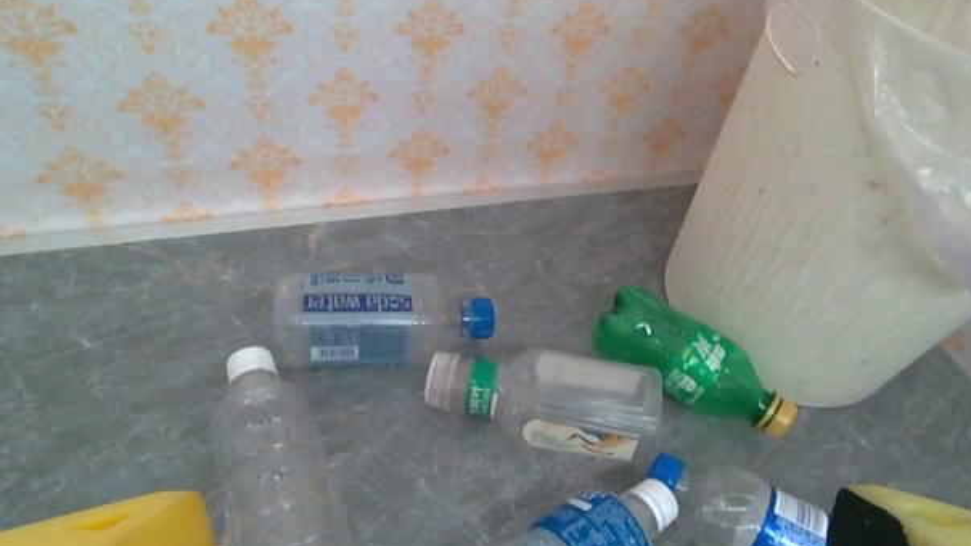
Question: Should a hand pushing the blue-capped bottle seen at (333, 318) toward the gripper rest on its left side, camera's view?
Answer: Yes.

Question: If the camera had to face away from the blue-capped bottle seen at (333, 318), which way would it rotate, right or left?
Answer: Right.

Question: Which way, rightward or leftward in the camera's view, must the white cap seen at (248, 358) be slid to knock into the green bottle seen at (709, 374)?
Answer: Rightward.

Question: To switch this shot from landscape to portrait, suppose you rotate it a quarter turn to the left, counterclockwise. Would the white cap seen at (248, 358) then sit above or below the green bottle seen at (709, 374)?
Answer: Below.

